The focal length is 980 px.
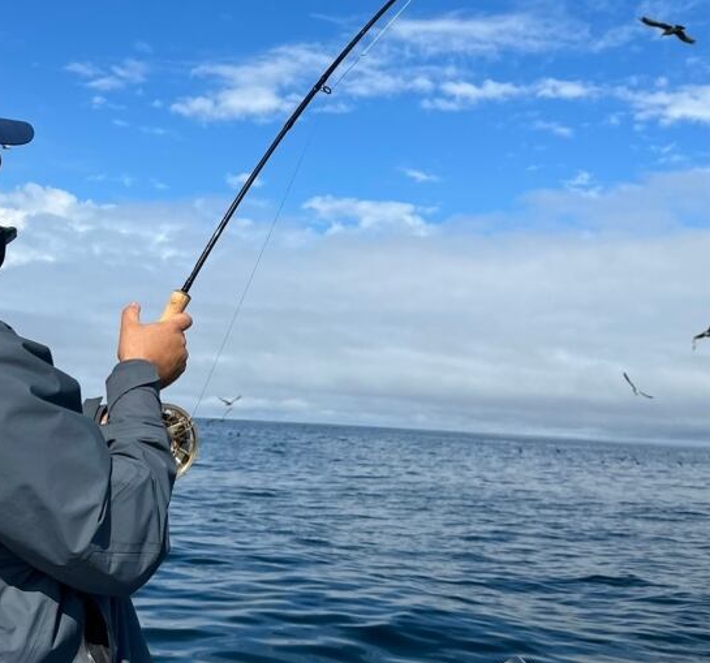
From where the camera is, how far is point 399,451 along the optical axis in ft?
233

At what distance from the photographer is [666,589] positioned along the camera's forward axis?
45.8 feet

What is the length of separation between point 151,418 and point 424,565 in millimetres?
12484

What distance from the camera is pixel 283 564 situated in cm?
1353

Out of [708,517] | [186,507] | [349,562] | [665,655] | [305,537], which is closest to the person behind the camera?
[665,655]

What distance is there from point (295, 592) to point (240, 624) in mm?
1964

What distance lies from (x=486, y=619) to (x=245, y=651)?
10.8 feet

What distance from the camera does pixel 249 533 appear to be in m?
16.9

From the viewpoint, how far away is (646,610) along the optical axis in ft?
40.0

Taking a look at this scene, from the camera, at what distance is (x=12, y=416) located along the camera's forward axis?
187 centimetres

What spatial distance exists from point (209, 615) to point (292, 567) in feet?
11.5

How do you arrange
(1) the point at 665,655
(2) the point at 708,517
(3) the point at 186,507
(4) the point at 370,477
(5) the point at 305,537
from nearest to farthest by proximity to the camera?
(1) the point at 665,655 → (5) the point at 305,537 → (3) the point at 186,507 → (2) the point at 708,517 → (4) the point at 370,477

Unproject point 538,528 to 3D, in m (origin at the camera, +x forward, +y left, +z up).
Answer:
(21.02, -3.90, -4.18)

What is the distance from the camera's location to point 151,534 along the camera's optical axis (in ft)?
6.94

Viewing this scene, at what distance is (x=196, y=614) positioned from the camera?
9942 millimetres

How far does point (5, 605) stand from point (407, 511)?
2102 cm

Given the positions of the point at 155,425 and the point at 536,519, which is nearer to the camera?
the point at 155,425

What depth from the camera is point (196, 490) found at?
2493cm

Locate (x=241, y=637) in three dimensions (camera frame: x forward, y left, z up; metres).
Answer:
(9.08, 1.05, -2.83)

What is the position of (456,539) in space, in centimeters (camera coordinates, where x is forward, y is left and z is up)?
(1774, -182, -375)

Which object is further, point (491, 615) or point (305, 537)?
point (305, 537)

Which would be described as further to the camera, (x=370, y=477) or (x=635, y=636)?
(x=370, y=477)

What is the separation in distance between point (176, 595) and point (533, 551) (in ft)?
26.2
